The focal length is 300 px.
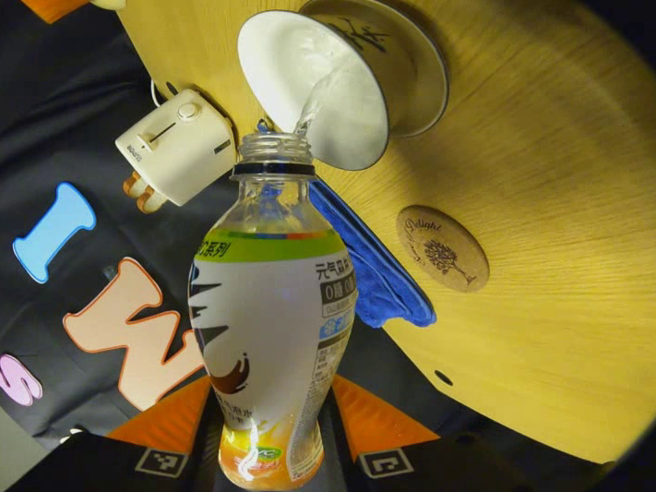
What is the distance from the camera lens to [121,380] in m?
0.44

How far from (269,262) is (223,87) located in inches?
12.66

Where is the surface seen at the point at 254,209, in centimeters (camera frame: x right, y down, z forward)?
(-2.1, -1.2, 8.3)

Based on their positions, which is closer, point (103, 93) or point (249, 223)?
point (249, 223)

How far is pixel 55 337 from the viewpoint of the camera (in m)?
0.42

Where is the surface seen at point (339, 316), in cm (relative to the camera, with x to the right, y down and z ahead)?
(0.4, 2.2, 8.1)

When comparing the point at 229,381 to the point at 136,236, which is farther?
the point at 136,236

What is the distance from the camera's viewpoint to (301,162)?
0.09 meters

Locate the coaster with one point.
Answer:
(442, 247)

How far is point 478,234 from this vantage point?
168mm

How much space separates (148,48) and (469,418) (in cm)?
111.2

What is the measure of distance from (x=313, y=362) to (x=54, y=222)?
67.8 centimetres

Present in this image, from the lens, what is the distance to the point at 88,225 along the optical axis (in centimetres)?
45.5

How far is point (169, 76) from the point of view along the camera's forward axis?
0.37 meters

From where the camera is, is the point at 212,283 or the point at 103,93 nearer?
the point at 212,283

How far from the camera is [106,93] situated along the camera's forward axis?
0.46 meters

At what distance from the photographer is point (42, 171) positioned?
0.41m

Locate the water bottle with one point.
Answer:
[270,316]

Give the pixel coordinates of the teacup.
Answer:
(321, 90)
